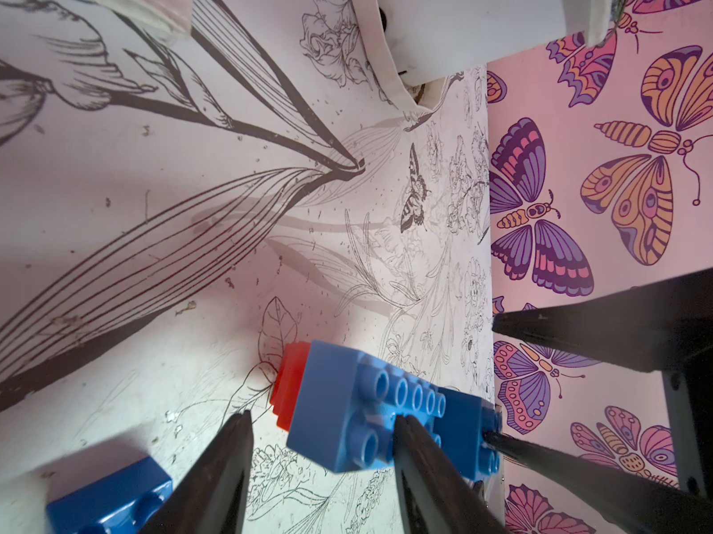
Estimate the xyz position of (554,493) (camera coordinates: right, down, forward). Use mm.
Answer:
(407, 442, 680)

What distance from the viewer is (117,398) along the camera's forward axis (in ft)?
0.33

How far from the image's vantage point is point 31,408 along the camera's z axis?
0.08 meters

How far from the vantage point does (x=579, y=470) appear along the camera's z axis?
4.88 inches

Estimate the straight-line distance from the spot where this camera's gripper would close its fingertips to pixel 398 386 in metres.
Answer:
0.03

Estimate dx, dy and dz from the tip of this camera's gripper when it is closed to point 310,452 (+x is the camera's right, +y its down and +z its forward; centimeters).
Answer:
(-0.3, -0.1, -1.2)

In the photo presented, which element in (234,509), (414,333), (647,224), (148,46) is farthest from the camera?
(647,224)

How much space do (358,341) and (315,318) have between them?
0.06 m

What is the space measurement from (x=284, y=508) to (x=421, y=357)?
0.676ft

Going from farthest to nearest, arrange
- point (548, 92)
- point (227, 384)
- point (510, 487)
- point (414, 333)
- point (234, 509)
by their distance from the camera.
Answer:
point (510, 487) → point (548, 92) → point (414, 333) → point (227, 384) → point (234, 509)

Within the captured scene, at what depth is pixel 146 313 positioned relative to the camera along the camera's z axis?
0.356ft

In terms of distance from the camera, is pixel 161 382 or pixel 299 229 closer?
pixel 161 382

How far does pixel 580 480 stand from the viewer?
123 mm

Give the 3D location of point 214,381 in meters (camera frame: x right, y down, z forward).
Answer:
(-0.066, 0.050, 0.133)

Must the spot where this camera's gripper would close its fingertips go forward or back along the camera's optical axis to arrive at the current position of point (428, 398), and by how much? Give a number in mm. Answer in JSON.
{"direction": "forward", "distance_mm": 34}

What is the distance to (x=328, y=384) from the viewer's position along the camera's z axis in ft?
0.29

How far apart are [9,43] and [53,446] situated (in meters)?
0.12

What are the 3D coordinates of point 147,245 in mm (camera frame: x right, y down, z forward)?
(-82, -8, 109)

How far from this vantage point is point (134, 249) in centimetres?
10.5

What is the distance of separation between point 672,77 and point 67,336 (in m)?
0.78

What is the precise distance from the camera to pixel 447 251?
41.0 cm

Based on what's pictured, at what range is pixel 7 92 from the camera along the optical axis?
0.08 m

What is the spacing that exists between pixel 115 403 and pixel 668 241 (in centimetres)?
73.7

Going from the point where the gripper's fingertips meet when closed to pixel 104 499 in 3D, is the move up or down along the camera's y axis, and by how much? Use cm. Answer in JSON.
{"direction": "down", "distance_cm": 2.2}

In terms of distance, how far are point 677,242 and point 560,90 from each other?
0.30 metres

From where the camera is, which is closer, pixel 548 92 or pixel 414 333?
pixel 414 333

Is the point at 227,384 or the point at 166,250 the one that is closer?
the point at 166,250
